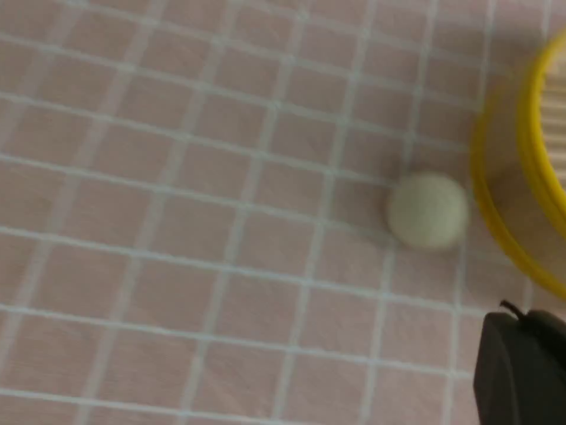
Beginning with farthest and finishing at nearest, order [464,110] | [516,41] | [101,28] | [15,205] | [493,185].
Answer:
[516,41], [464,110], [101,28], [493,185], [15,205]

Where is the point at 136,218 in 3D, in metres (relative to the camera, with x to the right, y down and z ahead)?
(-0.083, 0.003, 0.308)

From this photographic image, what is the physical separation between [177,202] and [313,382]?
129mm

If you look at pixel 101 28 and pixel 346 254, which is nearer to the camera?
pixel 346 254

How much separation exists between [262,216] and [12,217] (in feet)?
0.445

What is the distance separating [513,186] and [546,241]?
0.121 ft

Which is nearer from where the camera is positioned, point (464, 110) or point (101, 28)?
point (101, 28)

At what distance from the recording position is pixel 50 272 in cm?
28.9

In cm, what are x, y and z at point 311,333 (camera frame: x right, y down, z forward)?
(1.6, 6.9, 30.3)

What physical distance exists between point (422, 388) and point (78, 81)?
0.904ft

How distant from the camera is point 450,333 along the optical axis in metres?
0.320

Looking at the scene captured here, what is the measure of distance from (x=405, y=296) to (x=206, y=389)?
0.129 m

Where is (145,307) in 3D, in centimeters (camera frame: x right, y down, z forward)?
(-7.4, 5.1, 29.2)

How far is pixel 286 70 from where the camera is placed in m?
0.366

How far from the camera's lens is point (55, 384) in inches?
10.69

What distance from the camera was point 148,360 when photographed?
0.283m

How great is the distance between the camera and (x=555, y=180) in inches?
11.28

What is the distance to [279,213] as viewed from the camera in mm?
325

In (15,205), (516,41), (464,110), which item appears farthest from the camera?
(516,41)

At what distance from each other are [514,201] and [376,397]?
0.462 ft

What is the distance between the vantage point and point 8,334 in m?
0.275

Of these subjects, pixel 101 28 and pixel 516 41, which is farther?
pixel 516 41

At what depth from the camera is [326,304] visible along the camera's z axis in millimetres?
311
